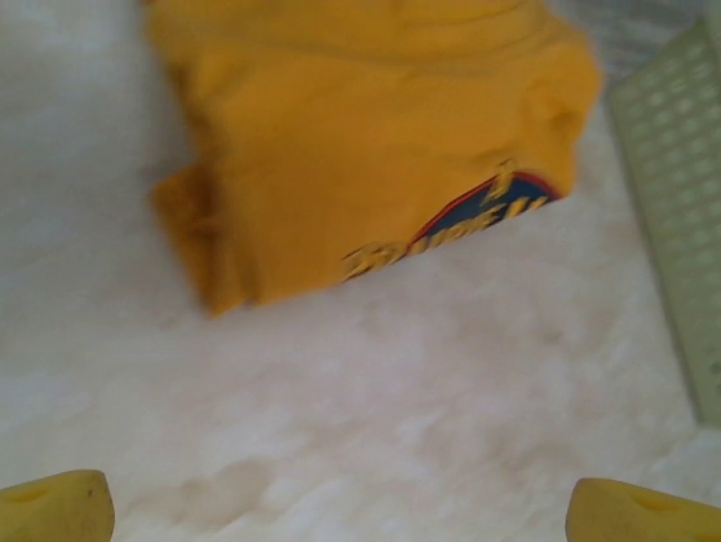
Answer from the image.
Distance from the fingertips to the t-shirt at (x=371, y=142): 16.5cm.
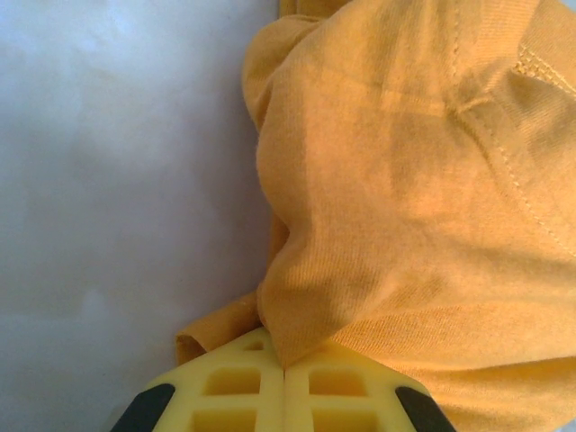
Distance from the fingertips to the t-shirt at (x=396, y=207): 4.7cm.
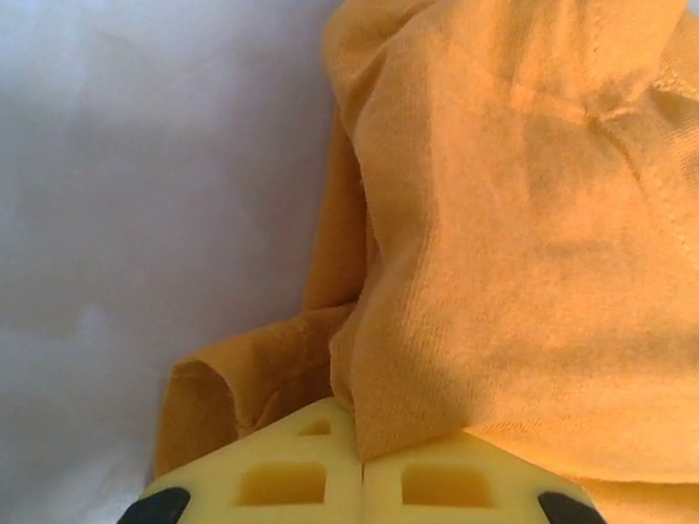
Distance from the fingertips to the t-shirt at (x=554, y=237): 4.5cm.
